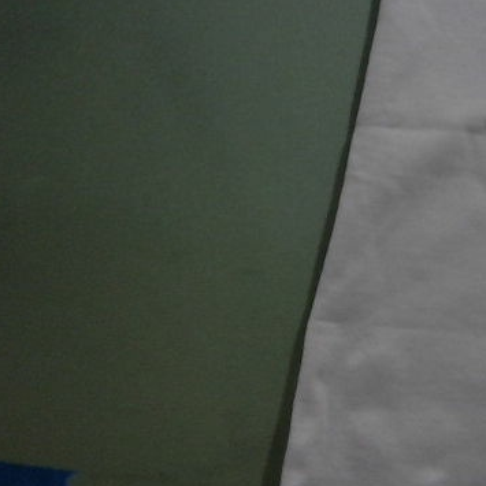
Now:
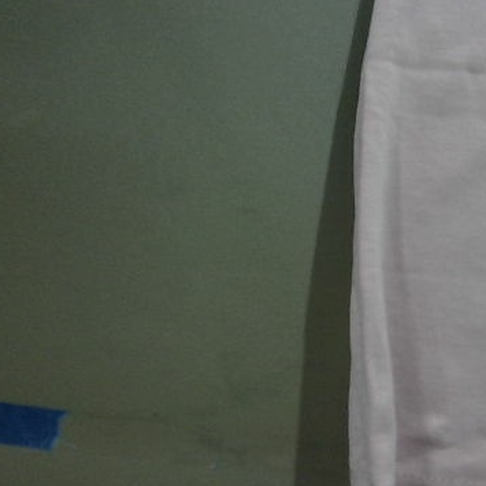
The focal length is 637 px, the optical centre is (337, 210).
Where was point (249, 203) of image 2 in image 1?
[253, 264]
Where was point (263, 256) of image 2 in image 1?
[266, 316]
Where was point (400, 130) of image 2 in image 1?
[398, 192]
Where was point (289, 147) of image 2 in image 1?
[291, 209]
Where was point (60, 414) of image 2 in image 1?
[69, 474]
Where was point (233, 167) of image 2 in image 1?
[237, 229]
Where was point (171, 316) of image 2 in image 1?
[176, 376]
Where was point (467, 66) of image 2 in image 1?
[463, 128]
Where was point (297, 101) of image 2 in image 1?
[299, 165]
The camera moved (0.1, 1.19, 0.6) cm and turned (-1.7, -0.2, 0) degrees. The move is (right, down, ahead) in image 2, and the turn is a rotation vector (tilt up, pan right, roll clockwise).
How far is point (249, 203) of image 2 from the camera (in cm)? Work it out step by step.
In image 1: (253, 264)
Lens distortion: small
Without the rotation = (253, 264) rotated by (1.7, 0.2, 0) degrees = (255, 245)
Disparity in y = 245 - 203 = 42 px
Pixels from centre = 245 - 210 = 35 px
Depth = (focal length * move down - pixels from centre * move ahead) / disparity = (637 * 1.19 - 35 * 0.6) / 42 = (758.03 - 21) / 42 = 737.03 / 42 = 17.5 cm
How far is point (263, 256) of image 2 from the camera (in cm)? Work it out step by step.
In image 1: (266, 316)
Lens distortion: small
Without the rotation = (266, 316) rotated by (1.7, 0.2, 0) degrees = (269, 297)
Disparity in y = 297 - 256 = 41 px
Pixels from centre = 297 - 210 = 87 px
Depth = (focal length * move down - pixels from centre * move ahead) / disparity = (637 * 1.19 - 87 * 0.6) / 41 = (758.03 - 52.2) / 41 = 705.83 / 41 = 17.2 cm
